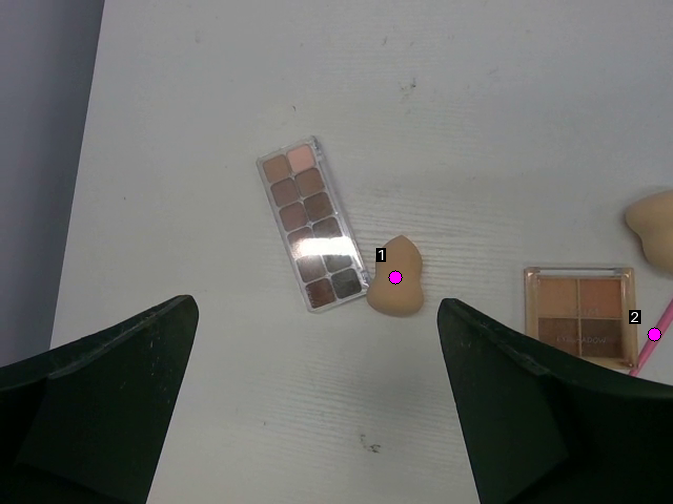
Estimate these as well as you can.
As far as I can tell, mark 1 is 0.273 metres from the camera.
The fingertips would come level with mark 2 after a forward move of 0.051 metres.
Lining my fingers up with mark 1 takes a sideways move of 0.047 metres right.
